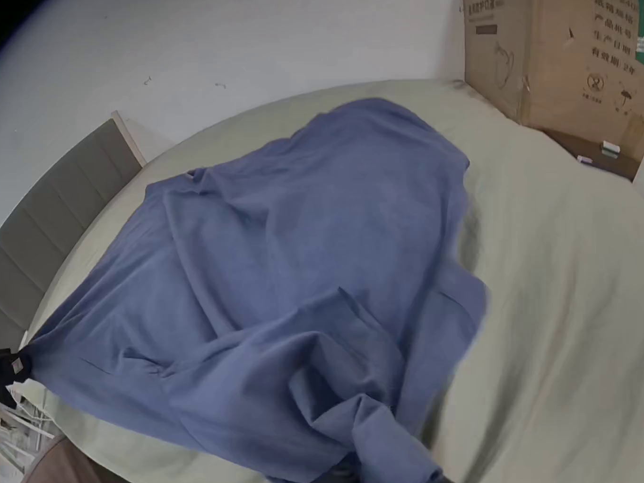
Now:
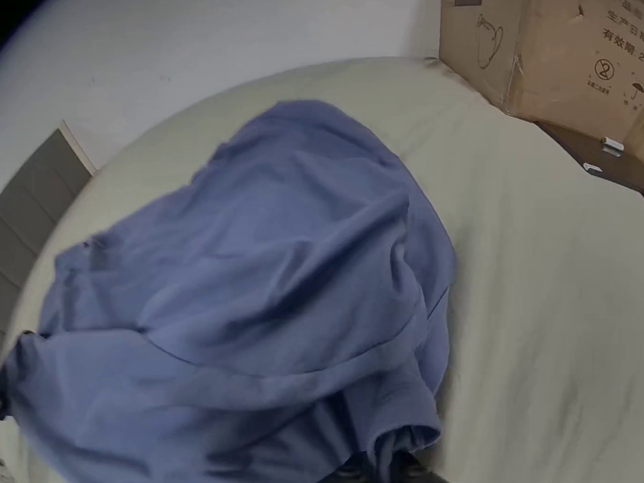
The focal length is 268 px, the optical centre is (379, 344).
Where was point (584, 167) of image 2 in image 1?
[578, 159]
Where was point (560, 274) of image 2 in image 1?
[552, 211]
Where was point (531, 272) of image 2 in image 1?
[531, 208]
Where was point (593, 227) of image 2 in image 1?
[580, 192]
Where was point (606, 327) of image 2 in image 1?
[589, 242]
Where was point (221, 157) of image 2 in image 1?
[299, 137]
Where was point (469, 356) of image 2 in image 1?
[492, 241]
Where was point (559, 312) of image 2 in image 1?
[552, 229]
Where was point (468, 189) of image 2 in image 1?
[487, 165]
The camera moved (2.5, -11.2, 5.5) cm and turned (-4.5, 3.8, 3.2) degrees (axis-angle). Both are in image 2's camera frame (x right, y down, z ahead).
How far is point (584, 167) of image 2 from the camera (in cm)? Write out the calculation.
Same point in image 1: (578, 159)
Lens distortion: too large to triangulate
Depth ≈ 21.8 cm
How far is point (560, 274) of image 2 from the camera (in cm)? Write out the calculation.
Same point in image 1: (552, 211)
Lens distortion: too large to triangulate
Depth ≈ 15.9 cm
